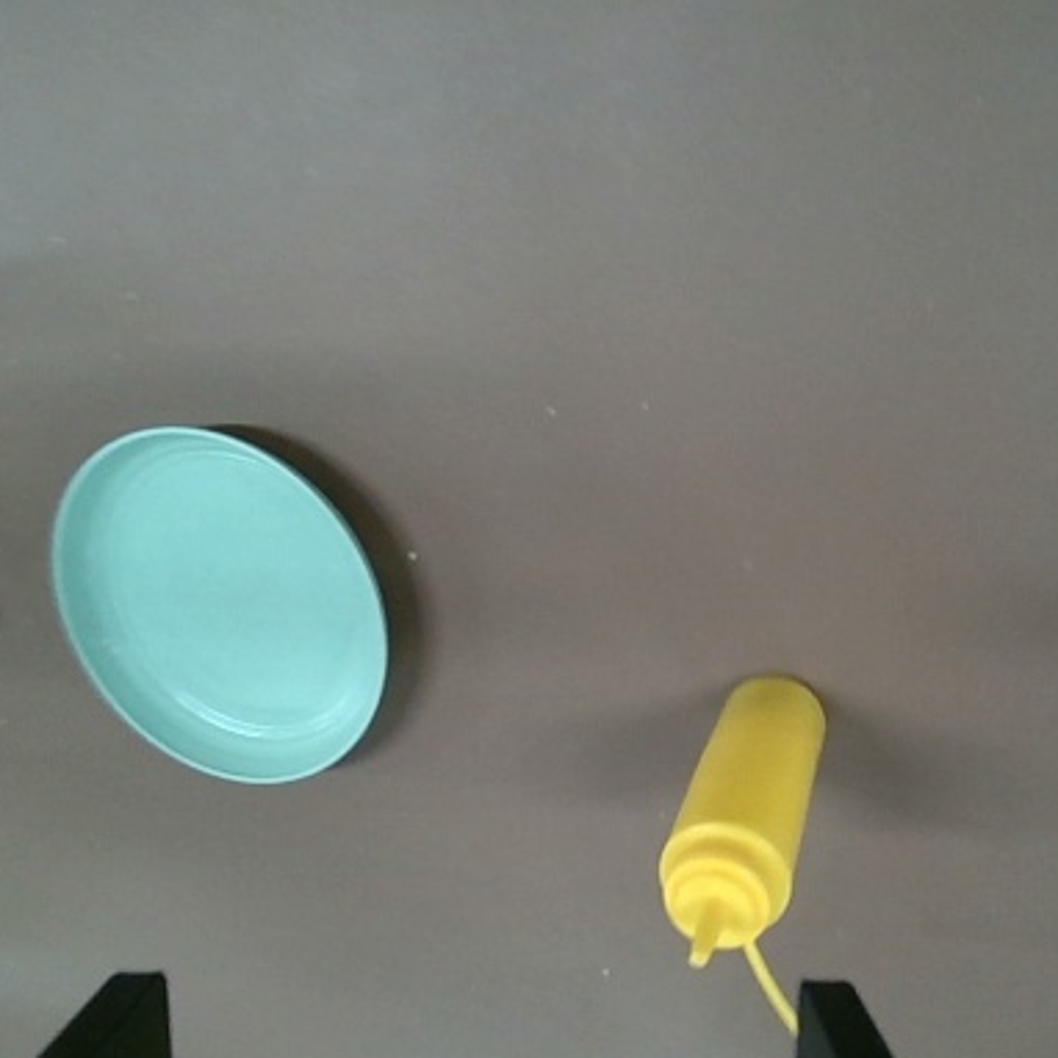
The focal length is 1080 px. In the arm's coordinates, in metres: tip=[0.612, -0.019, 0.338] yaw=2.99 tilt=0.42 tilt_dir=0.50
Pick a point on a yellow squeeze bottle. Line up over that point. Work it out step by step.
Yellow squeeze bottle: at (738, 829)
Where the gripper would land: (789, 486)
Offset right in the image ≈ 0.005 m (measured parallel to the ground, though from here the point appears left of the landing spot)
Offset up in the image ≈ -0.093 m
Image right, in the arm's axes = (cos(yaw), sin(yaw)) = (cos(2.99), sin(2.99)) = (-0.989, 0.151)
Image up, in the arm's axes = (-sin(yaw), cos(yaw)) = (-0.151, -0.989)
Move = offset right * image right + offset up * image up = 0.005 * (-0.989, 0.151) + (-0.093) * (-0.151, -0.989) = (0.009, 0.093) m
Target = tip + move = (0.612, -0.019) + (0.009, 0.093) = (0.621, 0.074) m
Distance to move = sqrt(0.009^2 + 0.093^2) = 0.093 m
Lined up to begin with (within 0.02 m)? 0.093 >= 0.02, so no
